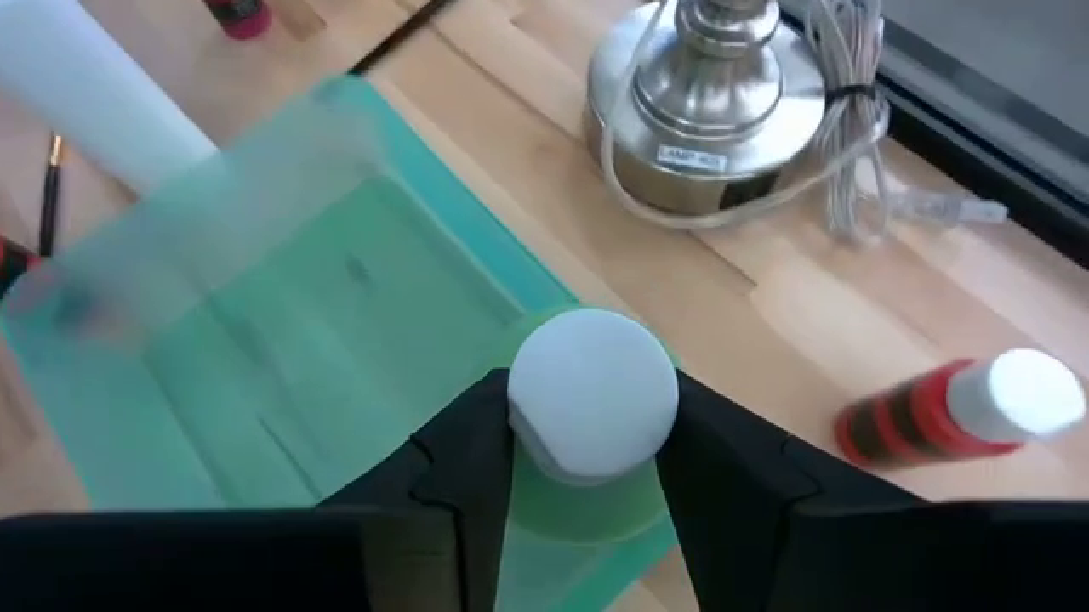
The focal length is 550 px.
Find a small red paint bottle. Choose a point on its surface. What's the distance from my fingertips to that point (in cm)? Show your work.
Where the fingertips would meet: at (594, 396), depth: about 10.9 cm
Small red paint bottle: at (965, 413), depth: about 17.8 cm
Forward = object depth - fingertip depth = 17.8 - 10.9 = 6.9 cm
Right of the fingertips: about 12.8 cm
Down from the fingertips: about 1.8 cm
Straight-line distance = sqrt(forward^2 + right^2 + down^2) = sqrt(6.9^2 + 12.8^2 + 1.8^2) = 14.7 cm
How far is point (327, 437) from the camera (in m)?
0.268
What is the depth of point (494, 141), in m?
0.329
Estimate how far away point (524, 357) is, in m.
0.092
